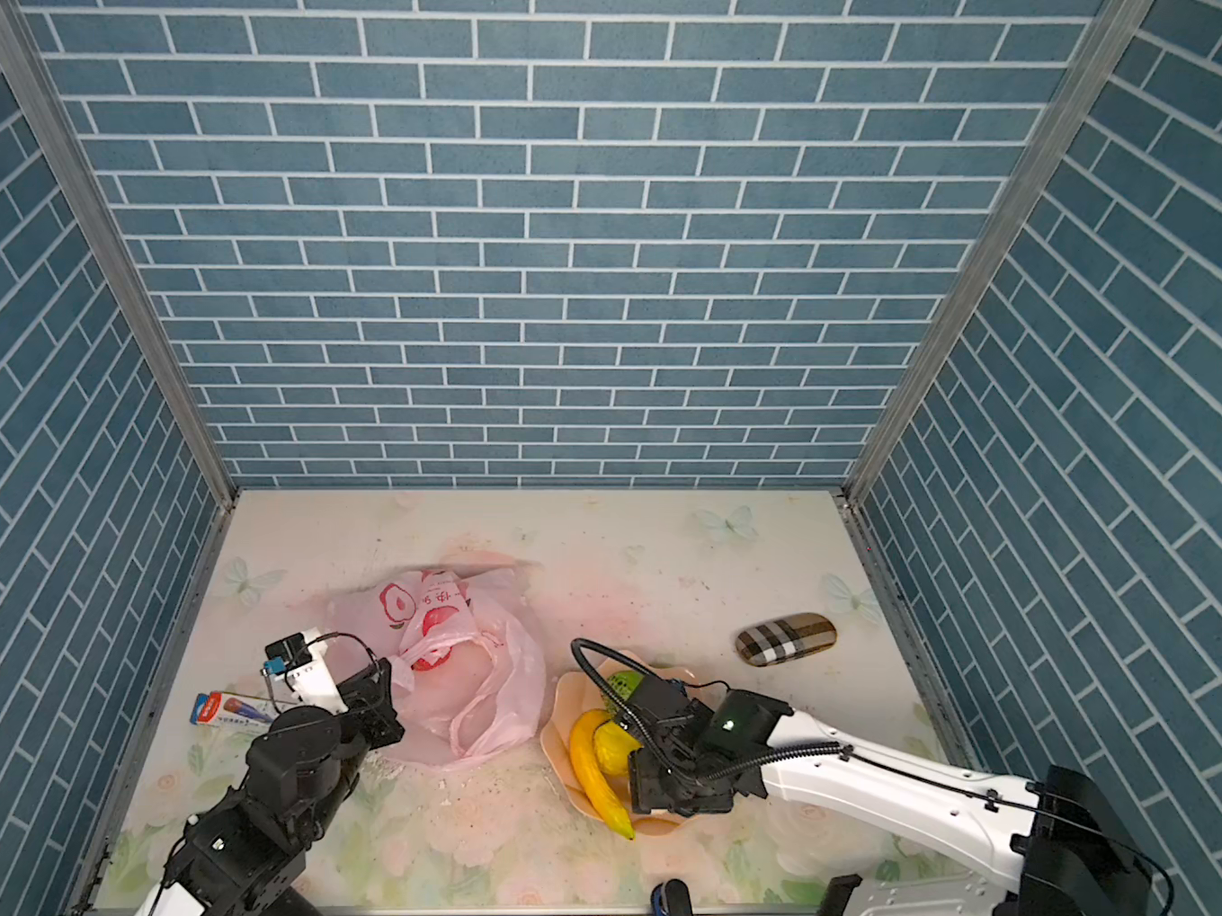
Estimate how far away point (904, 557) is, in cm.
114.2
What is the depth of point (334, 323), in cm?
100.4
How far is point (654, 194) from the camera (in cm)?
86.0
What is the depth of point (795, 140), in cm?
81.1
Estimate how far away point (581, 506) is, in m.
1.221
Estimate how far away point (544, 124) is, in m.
0.797
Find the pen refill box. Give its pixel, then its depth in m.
(206, 707), 0.942 m
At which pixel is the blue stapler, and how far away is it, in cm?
(673, 898), 76.4 cm
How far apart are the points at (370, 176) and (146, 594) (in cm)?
69.0
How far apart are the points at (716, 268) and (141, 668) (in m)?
1.033
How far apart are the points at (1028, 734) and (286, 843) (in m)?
0.908
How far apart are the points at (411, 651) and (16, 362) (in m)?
0.559
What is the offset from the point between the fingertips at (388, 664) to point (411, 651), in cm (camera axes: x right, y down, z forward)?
0.7, 0.3, 11.7
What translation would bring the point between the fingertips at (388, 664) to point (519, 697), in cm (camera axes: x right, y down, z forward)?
14.7, 6.0, 10.6
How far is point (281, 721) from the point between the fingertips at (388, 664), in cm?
20.4
